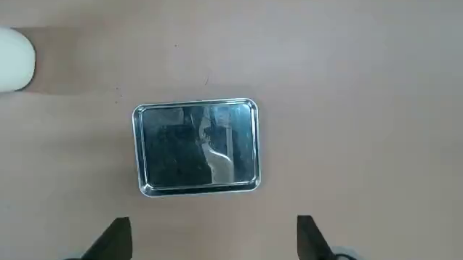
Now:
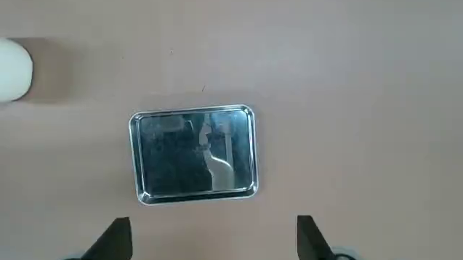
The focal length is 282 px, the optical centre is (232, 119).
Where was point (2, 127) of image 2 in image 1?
[4, 117]
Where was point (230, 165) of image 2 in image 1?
[230, 159]
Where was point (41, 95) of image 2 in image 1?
[44, 85]
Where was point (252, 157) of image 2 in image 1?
[255, 151]
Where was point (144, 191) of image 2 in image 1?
[146, 183]
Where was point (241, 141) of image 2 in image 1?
[244, 135]
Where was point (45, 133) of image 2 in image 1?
[47, 124]
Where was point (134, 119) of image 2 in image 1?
[137, 111]
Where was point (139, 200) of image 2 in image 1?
[142, 192]
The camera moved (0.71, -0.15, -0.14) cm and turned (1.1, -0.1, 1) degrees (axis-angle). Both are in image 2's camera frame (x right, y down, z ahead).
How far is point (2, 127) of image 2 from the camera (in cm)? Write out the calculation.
In image 1: (4, 117)
Lens distortion: small
With the camera's turn undone = (4, 117) rotated by (-1.1, 0.1, -1) degrees = (5, 126)
Parallax in x = 5 - 2 = 3 px, too small to triangulate
Depth by eye ≈ 60.5 cm
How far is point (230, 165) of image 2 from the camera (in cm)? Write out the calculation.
In image 1: (230, 159)
Lens distortion: small
With the camera's turn undone = (230, 159) rotated by (-1.1, 0.1, -1) degrees = (231, 165)
Parallax in x = 231 - 230 = 1 px, too small to triangulate
Depth by eye ≈ 61.9 cm
